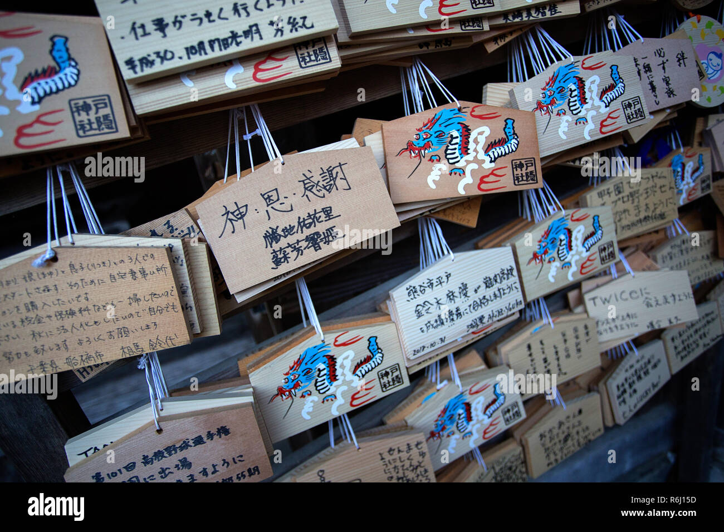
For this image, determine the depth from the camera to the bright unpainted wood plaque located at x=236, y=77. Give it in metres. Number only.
0.289
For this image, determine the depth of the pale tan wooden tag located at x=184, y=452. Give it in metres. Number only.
0.325
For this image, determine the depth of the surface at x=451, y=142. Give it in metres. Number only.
0.375
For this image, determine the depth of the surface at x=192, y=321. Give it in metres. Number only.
0.314
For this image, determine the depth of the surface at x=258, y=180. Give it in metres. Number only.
0.318
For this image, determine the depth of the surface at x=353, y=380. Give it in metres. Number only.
0.387
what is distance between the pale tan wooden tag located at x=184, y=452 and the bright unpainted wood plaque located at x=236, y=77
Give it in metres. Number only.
0.243
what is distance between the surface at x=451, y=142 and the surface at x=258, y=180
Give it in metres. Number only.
0.153
